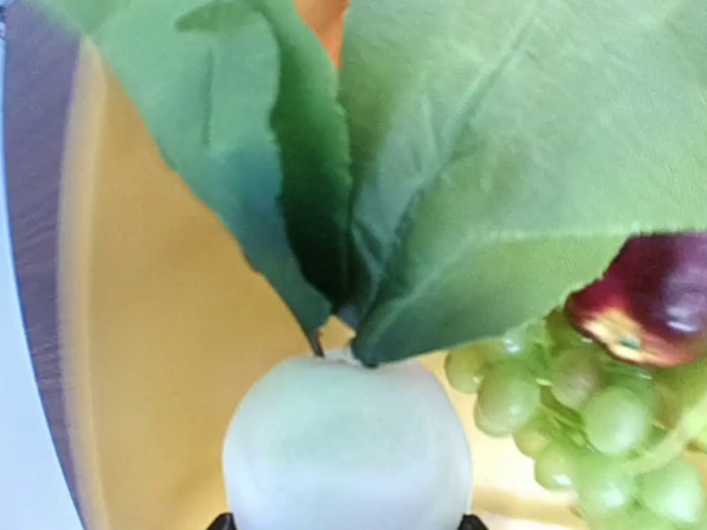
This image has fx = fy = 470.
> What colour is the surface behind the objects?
Yellow-orange
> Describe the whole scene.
A round white vegetable with large green leaves is at the bottom centre, with the dark tips of a gripper at its lower edges. To the right are a bunch of green grapes and a shiny dark red fruit. They are seen against a yellow-orange surface with a curved edge on the left.
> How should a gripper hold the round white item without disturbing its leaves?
By the sides of its round body
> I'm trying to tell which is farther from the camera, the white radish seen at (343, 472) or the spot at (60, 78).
the spot at (60, 78)
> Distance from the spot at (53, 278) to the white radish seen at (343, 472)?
261 mm
